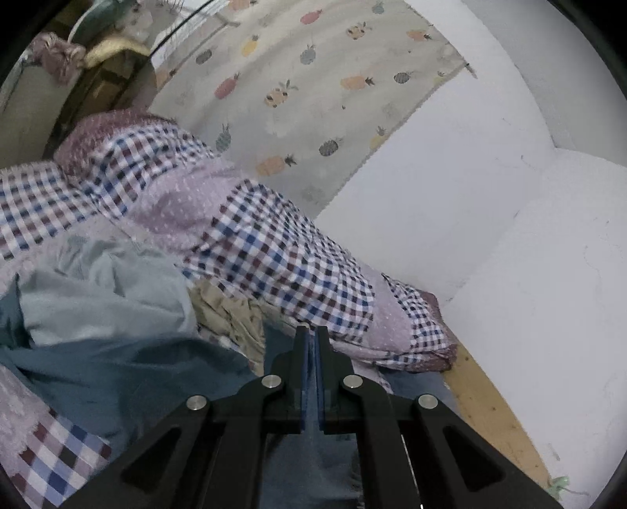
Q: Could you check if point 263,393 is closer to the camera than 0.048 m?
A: no
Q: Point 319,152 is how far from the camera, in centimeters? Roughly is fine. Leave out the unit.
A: 103
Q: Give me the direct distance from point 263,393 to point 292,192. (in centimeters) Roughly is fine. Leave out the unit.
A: 111
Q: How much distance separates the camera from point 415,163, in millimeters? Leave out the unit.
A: 1082
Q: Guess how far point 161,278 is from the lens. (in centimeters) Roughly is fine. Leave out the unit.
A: 41
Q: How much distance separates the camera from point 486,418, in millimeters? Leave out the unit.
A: 748
